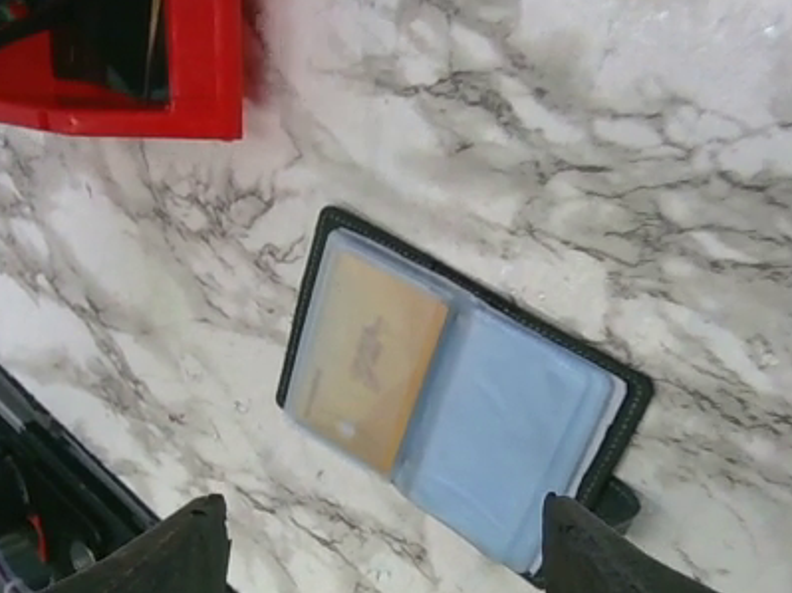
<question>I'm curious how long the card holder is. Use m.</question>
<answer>0.169m</answer>
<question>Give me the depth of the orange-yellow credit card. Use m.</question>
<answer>0.324m</answer>
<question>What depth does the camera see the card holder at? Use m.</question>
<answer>0.314m</answer>
